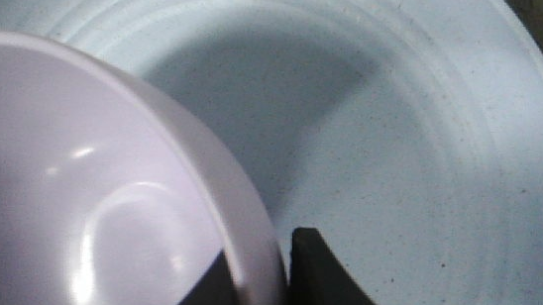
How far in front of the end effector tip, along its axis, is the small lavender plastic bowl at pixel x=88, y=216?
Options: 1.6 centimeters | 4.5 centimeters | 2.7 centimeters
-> 4.5 centimeters
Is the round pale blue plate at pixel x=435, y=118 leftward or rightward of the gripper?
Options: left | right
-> right
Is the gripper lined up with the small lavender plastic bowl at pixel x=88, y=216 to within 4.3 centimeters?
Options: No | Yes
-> No
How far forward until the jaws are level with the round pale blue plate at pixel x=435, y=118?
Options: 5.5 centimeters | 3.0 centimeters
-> 5.5 centimeters
